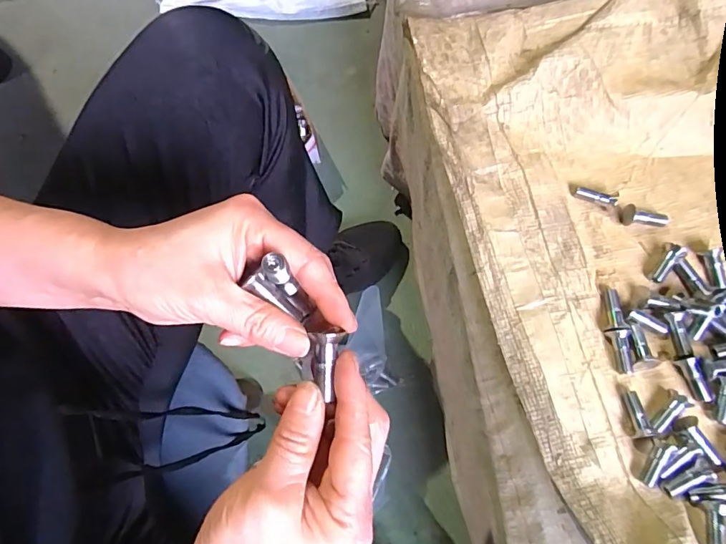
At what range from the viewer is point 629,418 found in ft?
1.194

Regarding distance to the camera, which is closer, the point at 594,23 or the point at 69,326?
the point at 69,326

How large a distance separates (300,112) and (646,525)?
2.174ft

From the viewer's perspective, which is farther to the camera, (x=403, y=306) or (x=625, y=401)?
(x=403, y=306)

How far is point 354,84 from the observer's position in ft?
2.781

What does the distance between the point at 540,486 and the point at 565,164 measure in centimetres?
28.4

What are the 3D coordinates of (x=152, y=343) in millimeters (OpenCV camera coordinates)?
(-181, 62, 401)

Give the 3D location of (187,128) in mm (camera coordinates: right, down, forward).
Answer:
(-132, -108, 349)

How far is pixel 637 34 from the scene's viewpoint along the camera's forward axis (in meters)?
0.438

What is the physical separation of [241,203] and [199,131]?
0.159 metres

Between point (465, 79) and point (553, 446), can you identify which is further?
point (465, 79)

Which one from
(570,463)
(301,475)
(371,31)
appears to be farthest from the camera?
(371,31)

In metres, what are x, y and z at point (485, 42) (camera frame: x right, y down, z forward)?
(0.119, -0.222, 0.451)

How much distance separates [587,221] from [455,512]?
0.422m

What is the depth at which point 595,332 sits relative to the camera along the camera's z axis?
0.385 metres

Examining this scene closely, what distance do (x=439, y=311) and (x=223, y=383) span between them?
9.99 inches

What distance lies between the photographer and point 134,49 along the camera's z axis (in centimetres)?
35.2

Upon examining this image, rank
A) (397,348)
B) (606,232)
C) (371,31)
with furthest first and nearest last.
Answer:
1. (371,31)
2. (397,348)
3. (606,232)

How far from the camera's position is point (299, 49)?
864 mm

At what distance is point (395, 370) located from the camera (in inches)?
26.65

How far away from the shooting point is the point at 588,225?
419 millimetres

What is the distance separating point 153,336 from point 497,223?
312 millimetres

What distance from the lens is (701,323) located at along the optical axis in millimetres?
378
